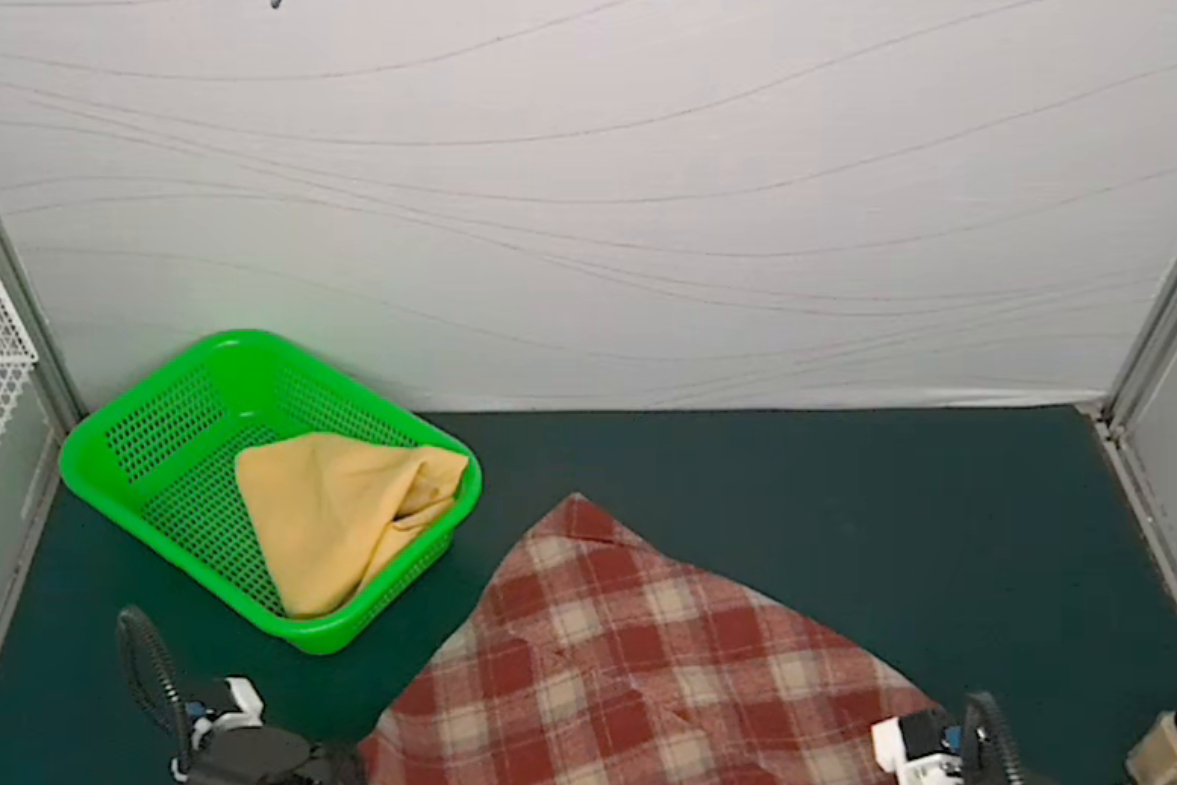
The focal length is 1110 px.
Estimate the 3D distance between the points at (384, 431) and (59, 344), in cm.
37.1
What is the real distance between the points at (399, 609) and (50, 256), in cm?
49.5
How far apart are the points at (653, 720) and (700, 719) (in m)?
0.041
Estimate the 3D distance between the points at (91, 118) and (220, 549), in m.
0.416
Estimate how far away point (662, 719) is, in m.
0.972
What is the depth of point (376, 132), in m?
1.005
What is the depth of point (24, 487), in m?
1.197
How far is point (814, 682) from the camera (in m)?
1.005
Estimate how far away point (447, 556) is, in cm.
110.1
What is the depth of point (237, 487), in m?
1.158
